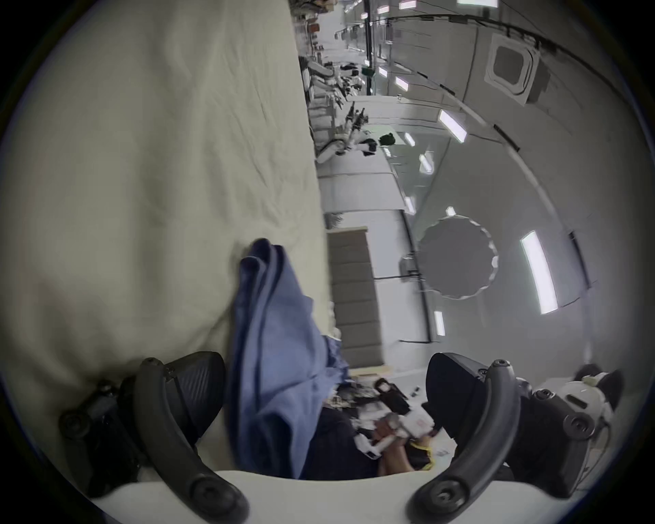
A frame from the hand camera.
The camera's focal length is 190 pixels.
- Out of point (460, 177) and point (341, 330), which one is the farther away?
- point (460, 177)
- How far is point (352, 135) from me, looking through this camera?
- 2.16 m
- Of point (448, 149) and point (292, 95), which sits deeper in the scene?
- point (448, 149)
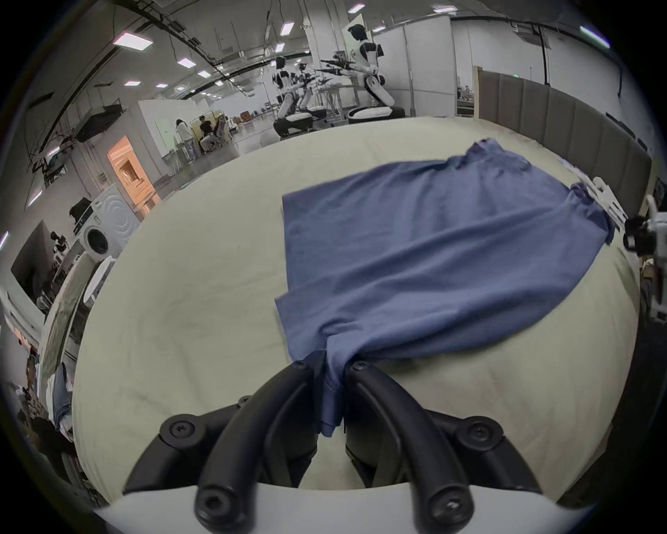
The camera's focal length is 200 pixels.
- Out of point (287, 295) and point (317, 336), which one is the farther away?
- point (287, 295)
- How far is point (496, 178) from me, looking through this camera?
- 0.23 m
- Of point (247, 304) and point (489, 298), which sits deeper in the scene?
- point (247, 304)
